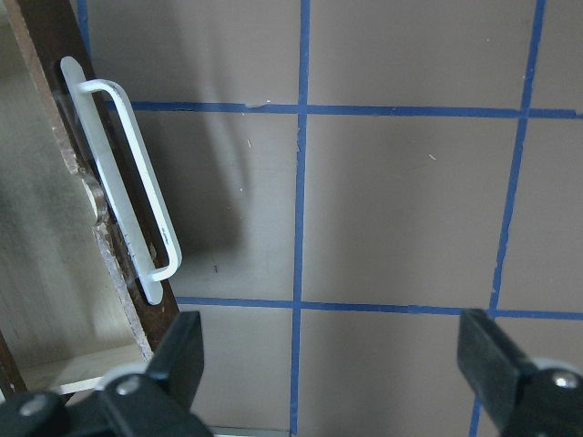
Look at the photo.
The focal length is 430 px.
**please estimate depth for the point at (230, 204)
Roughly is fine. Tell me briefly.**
The range from the camera to the point at (230, 204) is 50 centimetres.

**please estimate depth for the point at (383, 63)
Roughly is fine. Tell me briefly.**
The range from the camera to the point at (383, 63) is 45 centimetres.

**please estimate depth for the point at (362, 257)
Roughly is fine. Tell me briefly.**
The range from the camera to the point at (362, 257) is 51 centimetres.

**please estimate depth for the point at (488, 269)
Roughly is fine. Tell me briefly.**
The range from the camera to the point at (488, 269) is 50 centimetres.

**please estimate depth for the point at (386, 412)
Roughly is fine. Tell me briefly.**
The range from the camera to the point at (386, 412) is 56 centimetres.

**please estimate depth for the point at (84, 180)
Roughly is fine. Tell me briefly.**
The range from the camera to the point at (84, 180) is 32 centimetres.

